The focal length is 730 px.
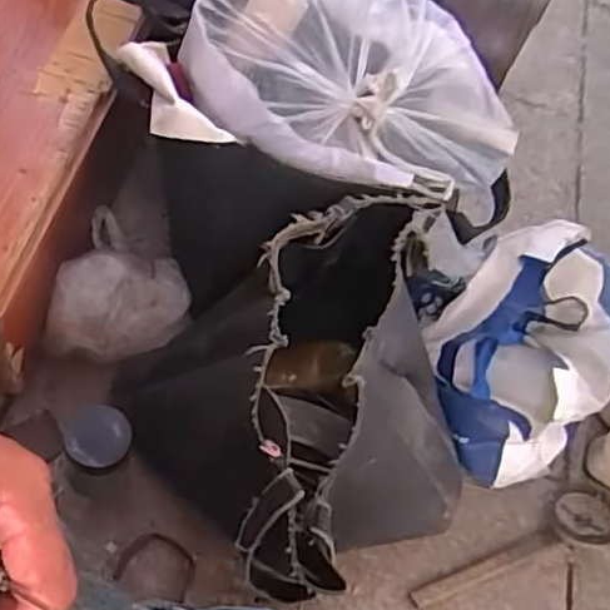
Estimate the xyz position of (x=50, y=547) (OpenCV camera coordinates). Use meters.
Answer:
(-0.084, 0.080, 0.227)

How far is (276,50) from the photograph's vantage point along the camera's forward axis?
2.132 ft

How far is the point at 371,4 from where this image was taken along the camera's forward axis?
69.0 centimetres

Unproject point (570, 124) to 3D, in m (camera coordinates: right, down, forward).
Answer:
(0.355, -0.249, 1.118)

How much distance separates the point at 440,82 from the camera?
70.6 centimetres

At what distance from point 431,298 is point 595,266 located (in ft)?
0.580

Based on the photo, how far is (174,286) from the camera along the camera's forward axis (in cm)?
74.2

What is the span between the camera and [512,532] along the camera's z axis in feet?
2.553

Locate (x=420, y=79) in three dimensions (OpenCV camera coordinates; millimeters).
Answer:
(96, -200, 692)

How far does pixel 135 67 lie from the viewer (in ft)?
2.120

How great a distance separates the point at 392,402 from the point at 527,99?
0.696 m

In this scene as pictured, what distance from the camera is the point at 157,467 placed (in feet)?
2.239

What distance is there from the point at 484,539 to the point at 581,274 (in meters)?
0.282

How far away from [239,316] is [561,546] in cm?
42.0

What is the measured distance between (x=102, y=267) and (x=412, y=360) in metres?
0.323

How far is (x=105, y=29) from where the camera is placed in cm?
79.9

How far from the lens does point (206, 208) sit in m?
0.846
